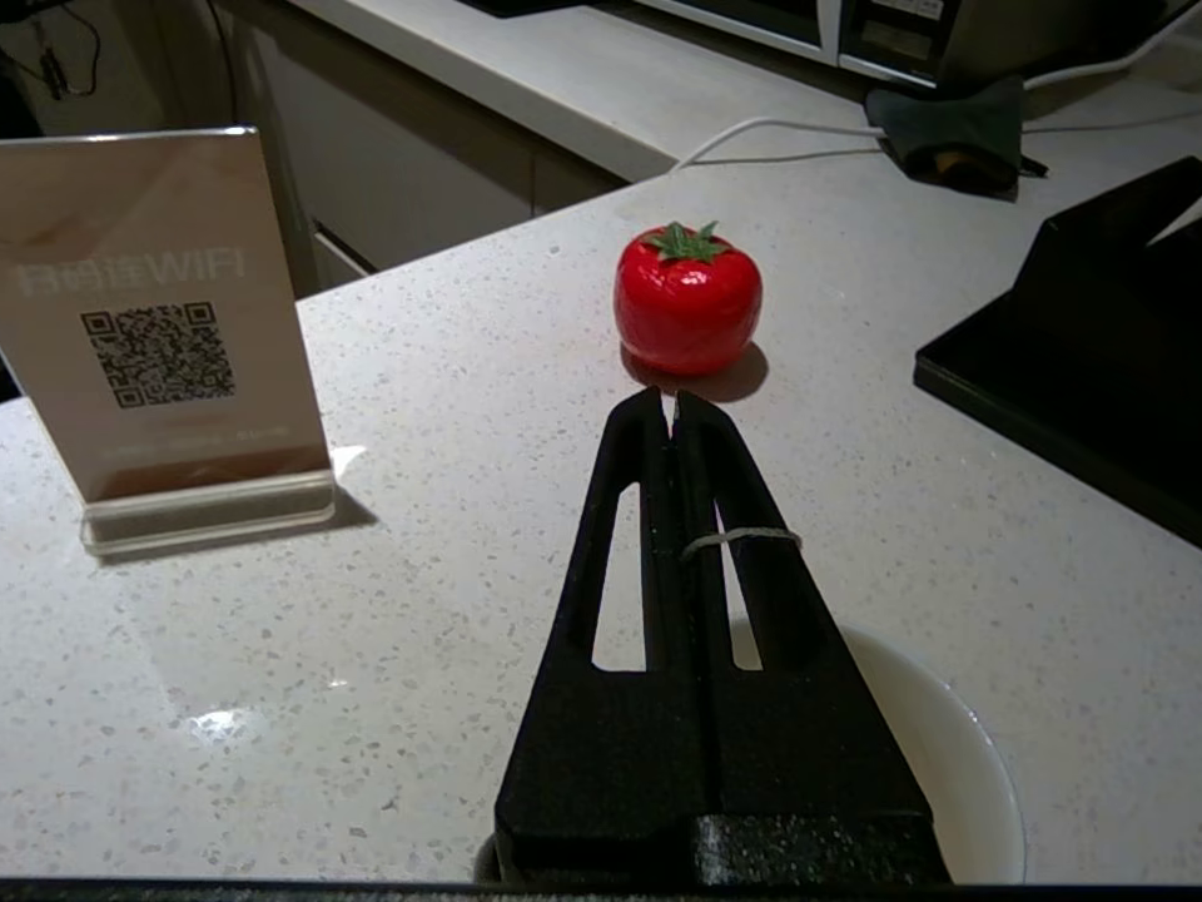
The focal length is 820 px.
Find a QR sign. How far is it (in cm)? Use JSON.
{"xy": [160, 346], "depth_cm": 29.8}
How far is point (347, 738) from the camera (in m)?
0.279
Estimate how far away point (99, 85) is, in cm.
134.5
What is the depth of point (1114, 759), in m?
0.288
